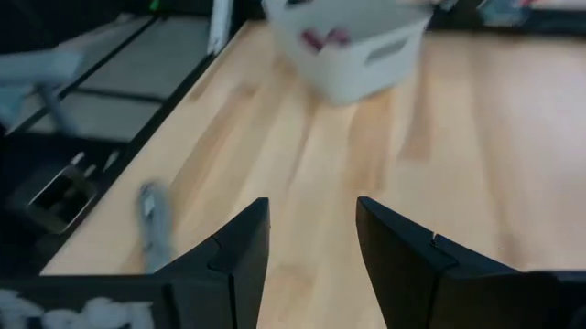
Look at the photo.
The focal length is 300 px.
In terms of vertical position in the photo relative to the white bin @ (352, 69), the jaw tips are further down.
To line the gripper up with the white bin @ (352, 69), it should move 5.7 centimetres right and 3.6 centimetres up.
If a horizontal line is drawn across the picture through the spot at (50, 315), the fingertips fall above it.
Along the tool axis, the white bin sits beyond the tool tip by 24.9 centimetres.
